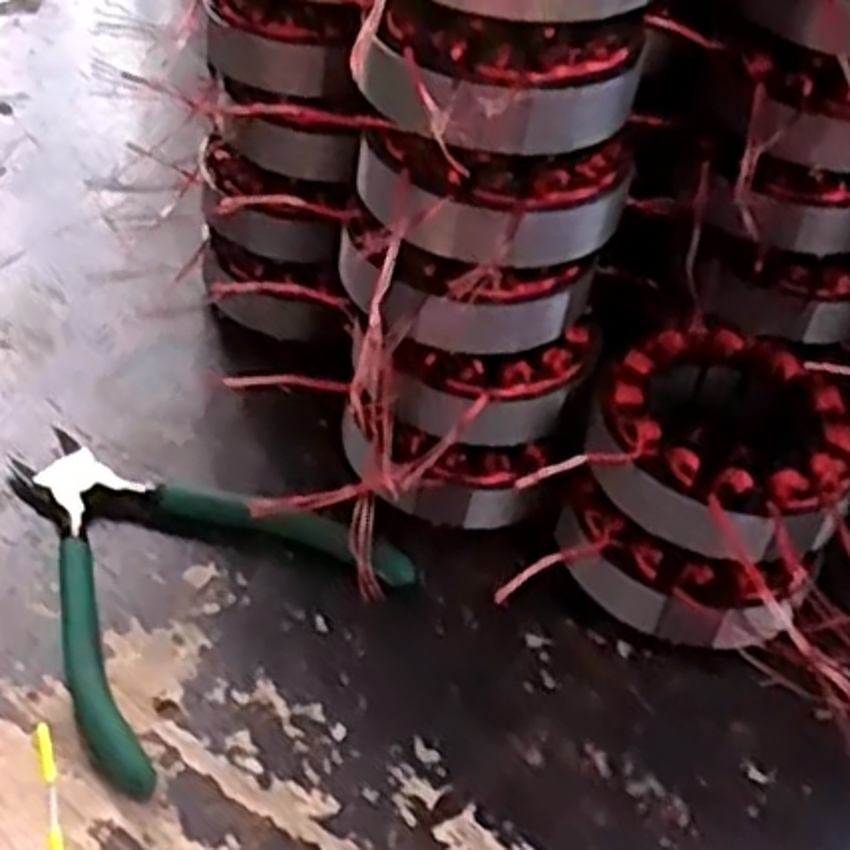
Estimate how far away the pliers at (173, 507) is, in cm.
44.5
